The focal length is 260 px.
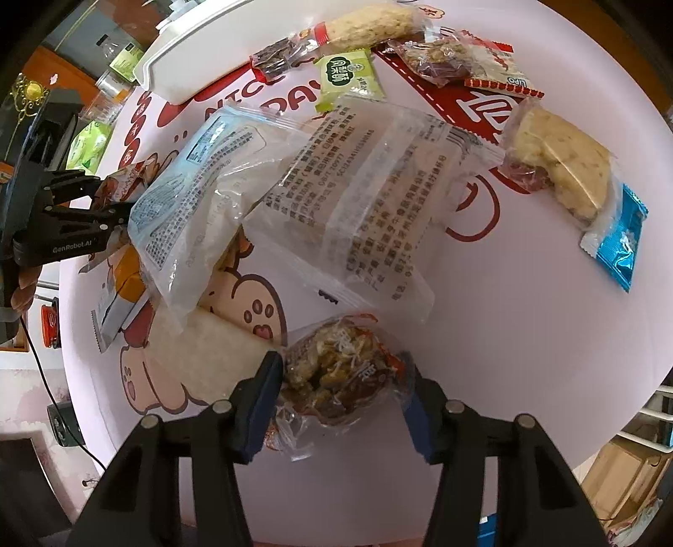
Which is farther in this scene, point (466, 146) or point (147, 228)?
point (147, 228)

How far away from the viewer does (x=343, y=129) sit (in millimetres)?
105

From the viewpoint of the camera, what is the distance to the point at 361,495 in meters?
0.12

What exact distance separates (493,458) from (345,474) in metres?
0.09

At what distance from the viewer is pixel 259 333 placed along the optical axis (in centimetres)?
14.6

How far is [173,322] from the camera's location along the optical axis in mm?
147

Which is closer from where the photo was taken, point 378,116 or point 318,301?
point 378,116

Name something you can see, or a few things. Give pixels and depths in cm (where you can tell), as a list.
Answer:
- clear brown nut-cake packet (336, 370)
- blue wrapper (564, 168)
- green packet (346, 75): 13.9 cm
- long oat bar (370, 23)
- clear printed bag (366, 202)

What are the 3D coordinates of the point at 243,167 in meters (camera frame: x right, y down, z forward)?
(-0.056, -0.073, 0.133)

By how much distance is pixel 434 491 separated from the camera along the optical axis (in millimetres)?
110

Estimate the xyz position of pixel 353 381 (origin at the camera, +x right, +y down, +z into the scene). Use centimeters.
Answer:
(0.6, 3.7, 9.9)

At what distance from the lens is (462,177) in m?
0.13

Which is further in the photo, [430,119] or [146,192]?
[146,192]

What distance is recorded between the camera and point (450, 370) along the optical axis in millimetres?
119

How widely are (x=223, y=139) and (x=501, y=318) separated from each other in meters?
0.20

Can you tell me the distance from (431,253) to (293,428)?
0.395 ft

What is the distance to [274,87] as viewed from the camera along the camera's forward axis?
0.576 ft

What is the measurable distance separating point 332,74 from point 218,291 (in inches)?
6.98
